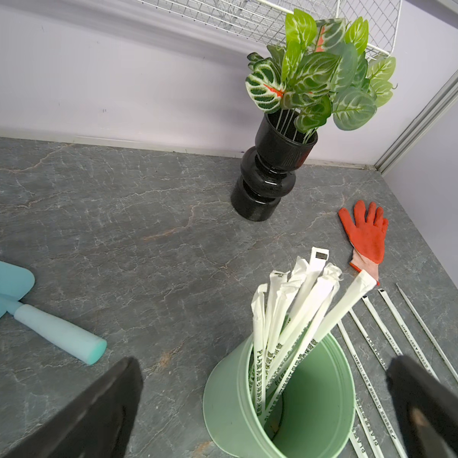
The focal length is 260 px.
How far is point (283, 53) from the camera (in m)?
0.295
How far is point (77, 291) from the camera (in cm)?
32.9
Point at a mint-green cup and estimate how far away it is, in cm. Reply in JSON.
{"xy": [316, 423], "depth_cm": 24.9}
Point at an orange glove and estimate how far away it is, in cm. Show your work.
Location: (367, 233)
Edge pixels: (358, 200), (378, 279)
Size in pixels = √((378 − 358)² + (279 − 200)²) = 81 px
Real size ≈ 20.0 cm
Depth = focal length × real size ÷ size in pixels = 260 × 20.0 ÷ 81 = 64.2 cm
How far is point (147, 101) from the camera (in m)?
0.466
